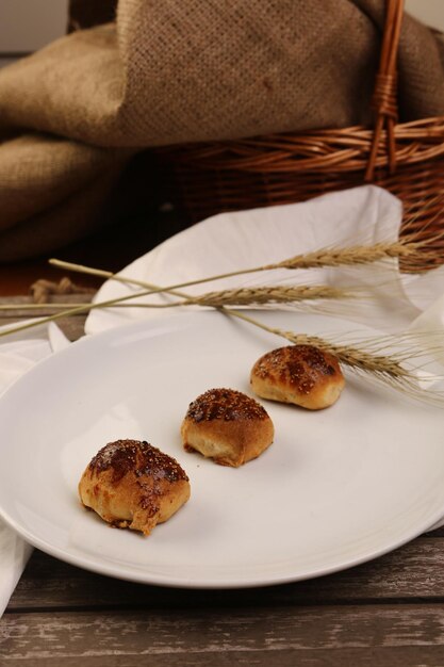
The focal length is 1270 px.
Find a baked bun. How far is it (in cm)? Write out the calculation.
Location: (133, 485)
Edge pixels: (81, 478), (188, 492)
Size in the image = sqrt((188 - 81)^2 + (492 - 478)^2) = 108 px
Physical size ≈ 6.3 cm
Depth = focal length * physical size / size in the image = 1270 * 6.3 / 108 = 74.1 cm
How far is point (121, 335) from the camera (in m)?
0.95
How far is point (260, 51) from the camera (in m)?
1.08
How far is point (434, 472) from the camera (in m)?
0.78
